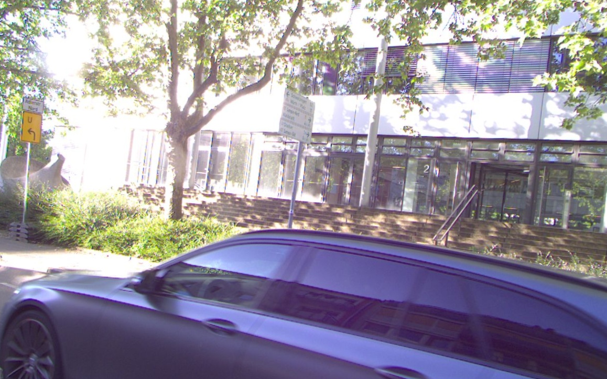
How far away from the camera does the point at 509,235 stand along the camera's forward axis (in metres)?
15.3

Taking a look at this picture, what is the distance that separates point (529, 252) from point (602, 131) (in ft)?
23.5

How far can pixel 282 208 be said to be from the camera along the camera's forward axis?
1917 cm

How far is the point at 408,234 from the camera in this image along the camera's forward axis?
1607 centimetres

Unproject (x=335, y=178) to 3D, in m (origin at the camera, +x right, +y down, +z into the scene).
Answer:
(2.02, -0.65, 33.05)

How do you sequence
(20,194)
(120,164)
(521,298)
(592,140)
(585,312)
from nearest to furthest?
(585,312), (521,298), (20,194), (592,140), (120,164)

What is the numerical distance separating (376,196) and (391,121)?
318 cm

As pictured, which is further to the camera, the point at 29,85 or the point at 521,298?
the point at 29,85

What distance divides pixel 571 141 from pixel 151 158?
21265mm

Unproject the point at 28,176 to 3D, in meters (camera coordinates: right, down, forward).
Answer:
(-8.97, -0.41, 16.58)

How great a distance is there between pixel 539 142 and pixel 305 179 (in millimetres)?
12890

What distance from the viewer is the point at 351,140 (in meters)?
28.7

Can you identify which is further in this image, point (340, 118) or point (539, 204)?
point (340, 118)

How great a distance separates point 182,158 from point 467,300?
10.1 meters

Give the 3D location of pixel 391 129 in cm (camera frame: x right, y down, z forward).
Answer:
(373, -244, 2243)

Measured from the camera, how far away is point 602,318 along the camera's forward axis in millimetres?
1996

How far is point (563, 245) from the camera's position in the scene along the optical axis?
14.3 m

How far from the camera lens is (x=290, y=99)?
29.0ft

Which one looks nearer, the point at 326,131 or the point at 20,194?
the point at 20,194

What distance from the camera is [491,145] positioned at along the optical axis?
25082 millimetres

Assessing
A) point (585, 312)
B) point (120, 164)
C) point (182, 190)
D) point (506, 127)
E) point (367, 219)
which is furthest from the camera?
point (120, 164)

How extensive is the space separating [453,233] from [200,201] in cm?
1012

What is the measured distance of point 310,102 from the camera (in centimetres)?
935
